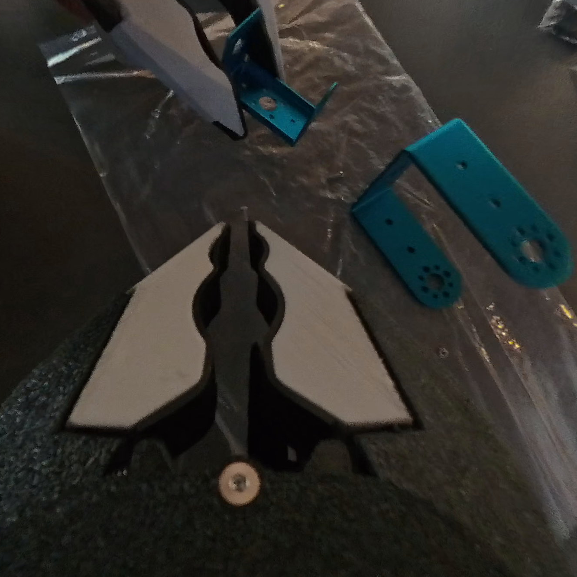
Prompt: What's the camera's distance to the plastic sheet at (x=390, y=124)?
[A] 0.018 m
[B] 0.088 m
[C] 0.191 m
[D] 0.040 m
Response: [C] 0.191 m

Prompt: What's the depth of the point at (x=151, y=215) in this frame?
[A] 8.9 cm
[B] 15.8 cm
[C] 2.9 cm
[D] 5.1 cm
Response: [B] 15.8 cm

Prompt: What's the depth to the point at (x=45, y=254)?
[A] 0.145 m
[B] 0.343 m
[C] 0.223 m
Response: [A] 0.145 m

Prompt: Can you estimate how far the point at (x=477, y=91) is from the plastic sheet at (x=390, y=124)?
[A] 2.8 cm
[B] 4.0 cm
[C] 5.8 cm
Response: [C] 5.8 cm

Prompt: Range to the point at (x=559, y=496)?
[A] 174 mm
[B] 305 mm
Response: [A] 174 mm

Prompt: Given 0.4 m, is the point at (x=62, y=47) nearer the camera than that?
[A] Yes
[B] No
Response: [A] Yes

